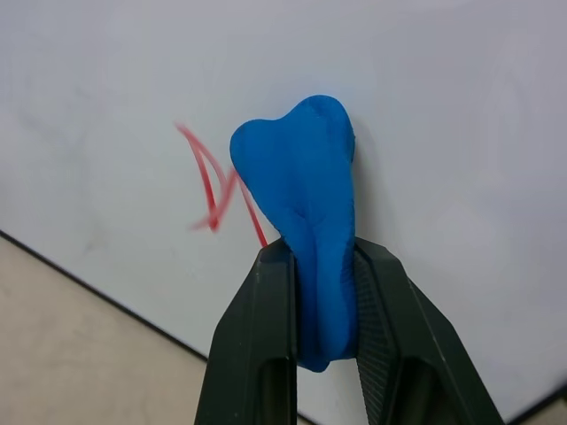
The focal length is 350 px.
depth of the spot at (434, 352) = 0.06 meters
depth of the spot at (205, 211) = 0.13 meters
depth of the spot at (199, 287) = 0.15 meters
